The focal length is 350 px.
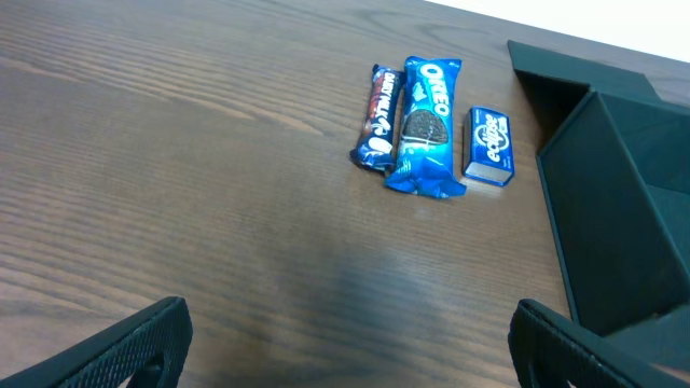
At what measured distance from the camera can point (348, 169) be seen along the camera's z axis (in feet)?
0.948

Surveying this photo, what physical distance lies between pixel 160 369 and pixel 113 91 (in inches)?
11.76

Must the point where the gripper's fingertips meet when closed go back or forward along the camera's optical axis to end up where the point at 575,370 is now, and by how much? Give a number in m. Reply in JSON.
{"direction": "back", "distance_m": 0.025}

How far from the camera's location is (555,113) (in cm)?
39.4

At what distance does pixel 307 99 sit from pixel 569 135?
234 millimetres

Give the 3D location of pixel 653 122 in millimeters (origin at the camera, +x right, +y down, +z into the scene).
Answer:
(253, -60, 287)

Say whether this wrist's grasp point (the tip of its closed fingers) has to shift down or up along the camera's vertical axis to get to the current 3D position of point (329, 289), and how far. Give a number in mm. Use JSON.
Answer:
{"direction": "down", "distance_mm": 27}

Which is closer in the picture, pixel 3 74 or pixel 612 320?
pixel 612 320

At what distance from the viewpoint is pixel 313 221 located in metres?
0.253

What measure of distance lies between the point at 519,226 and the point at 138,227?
0.918ft

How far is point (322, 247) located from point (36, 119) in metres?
0.245

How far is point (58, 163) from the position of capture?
24.8 cm

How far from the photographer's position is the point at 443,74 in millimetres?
330

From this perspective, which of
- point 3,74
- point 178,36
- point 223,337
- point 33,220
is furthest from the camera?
point 178,36

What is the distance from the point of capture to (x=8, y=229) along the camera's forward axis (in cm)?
21.3

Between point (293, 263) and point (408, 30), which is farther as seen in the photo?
point (408, 30)

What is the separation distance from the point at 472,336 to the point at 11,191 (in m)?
0.314

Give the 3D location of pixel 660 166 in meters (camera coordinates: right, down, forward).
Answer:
(0.288, -0.026, 0.319)

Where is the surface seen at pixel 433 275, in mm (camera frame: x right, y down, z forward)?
(59, 56, 242)

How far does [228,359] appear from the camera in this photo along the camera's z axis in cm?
18.9

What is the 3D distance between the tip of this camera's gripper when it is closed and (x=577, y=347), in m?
0.054

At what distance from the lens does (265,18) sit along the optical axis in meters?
0.421

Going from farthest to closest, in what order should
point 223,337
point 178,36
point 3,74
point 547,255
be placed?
point 178,36 → point 3,74 → point 547,255 → point 223,337

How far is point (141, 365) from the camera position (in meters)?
0.078

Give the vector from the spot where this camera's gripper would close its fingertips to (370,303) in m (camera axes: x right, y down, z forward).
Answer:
(0.015, 0.035, 0.126)

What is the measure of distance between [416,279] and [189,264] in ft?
0.484

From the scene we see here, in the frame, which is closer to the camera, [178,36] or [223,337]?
[223,337]
